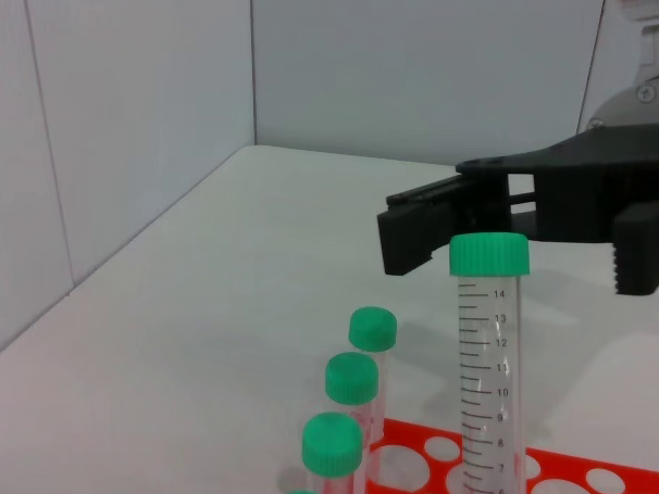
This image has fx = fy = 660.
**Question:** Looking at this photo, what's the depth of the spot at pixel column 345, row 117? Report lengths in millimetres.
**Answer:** About 794 millimetres.

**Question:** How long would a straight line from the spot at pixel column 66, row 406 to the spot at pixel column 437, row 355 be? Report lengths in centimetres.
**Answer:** About 24.0 centimetres.

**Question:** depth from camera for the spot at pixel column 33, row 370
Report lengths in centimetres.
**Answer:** About 42.6 centimetres.

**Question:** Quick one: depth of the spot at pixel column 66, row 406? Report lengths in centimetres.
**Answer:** About 39.9 centimetres.

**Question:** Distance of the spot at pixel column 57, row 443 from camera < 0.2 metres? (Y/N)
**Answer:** N.

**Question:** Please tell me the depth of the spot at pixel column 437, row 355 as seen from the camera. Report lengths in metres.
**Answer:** About 0.459 metres.

